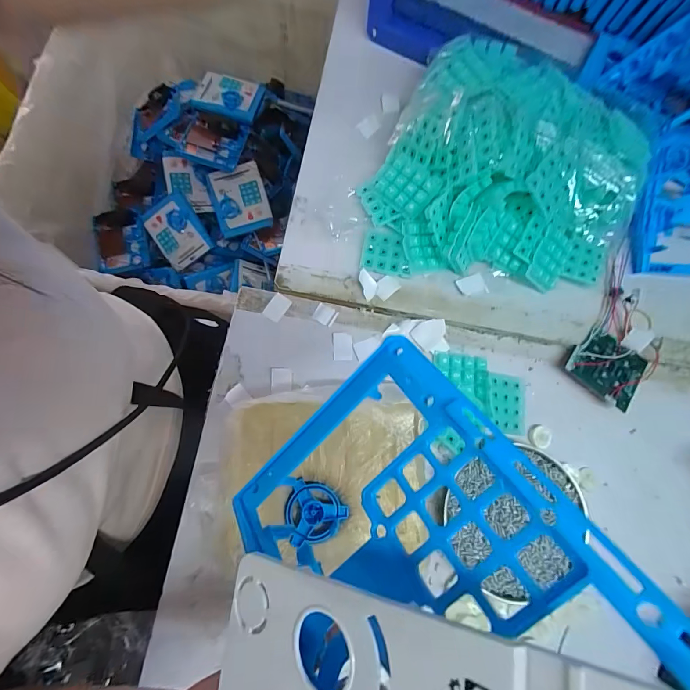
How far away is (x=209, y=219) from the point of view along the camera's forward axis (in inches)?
35.47

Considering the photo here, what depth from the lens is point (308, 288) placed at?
36.3 centimetres

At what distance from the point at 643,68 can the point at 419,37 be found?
0.869ft

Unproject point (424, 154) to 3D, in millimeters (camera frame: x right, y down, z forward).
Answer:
(82, -198, 352)

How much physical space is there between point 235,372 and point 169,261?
674 millimetres

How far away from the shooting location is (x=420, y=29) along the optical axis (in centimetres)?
43.1

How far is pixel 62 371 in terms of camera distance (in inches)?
7.96

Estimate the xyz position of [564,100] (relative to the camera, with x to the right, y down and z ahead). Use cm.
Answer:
(21.8, -24.2, 33.6)

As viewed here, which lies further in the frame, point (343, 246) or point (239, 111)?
point (239, 111)

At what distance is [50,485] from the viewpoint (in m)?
0.203

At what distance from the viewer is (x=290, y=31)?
88.4 centimetres

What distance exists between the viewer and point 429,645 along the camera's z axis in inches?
3.59

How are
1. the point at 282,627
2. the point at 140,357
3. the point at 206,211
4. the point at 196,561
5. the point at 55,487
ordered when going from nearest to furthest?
the point at 282,627, the point at 55,487, the point at 196,561, the point at 140,357, the point at 206,211

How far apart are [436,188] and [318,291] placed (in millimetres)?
161

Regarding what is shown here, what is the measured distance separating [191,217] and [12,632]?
0.844 metres

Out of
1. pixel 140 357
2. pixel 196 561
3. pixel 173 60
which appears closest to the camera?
pixel 196 561

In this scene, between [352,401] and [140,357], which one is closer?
[352,401]

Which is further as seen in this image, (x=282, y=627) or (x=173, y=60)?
(x=173, y=60)

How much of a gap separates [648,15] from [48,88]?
1110 mm

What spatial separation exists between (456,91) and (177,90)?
2.995 feet

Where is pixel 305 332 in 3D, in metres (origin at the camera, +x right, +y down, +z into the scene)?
(-0.042, -0.014, 0.362)

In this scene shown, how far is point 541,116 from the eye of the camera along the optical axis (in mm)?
326

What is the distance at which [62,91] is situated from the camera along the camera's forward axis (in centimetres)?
77.9
